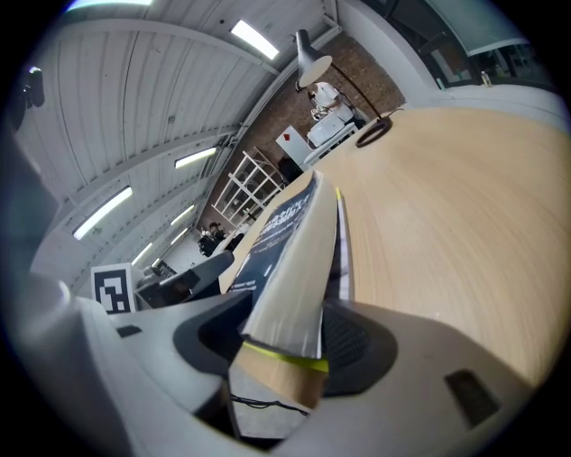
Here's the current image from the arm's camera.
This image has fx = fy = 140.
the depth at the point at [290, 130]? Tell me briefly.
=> The camera is 2.66 m from the point at [290, 130].
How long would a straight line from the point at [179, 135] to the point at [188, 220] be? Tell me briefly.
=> About 4.33 m apart.
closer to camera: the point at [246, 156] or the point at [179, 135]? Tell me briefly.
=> Should be the point at [179, 135].
